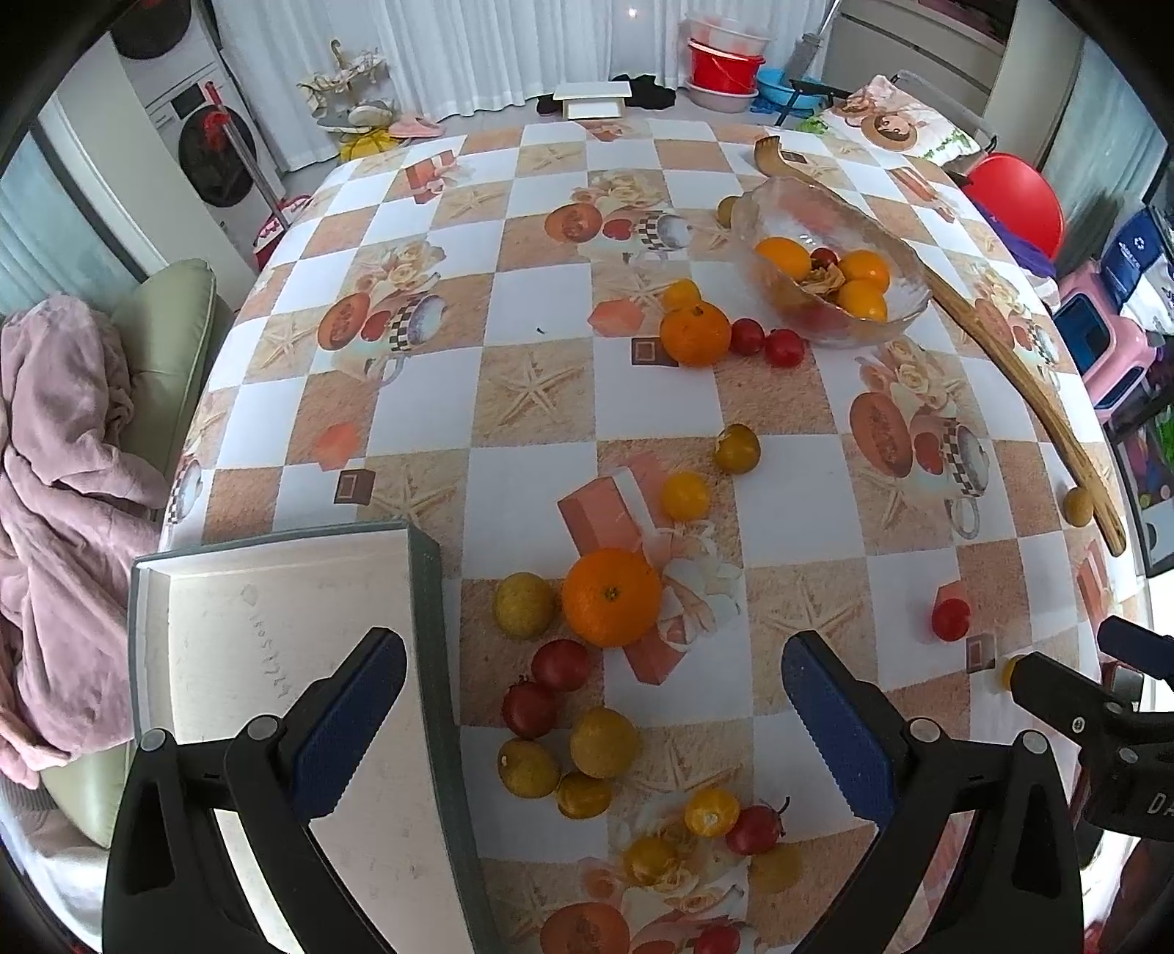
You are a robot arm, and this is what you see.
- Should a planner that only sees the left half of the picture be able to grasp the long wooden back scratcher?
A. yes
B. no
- B
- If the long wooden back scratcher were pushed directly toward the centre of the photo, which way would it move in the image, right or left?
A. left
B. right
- A
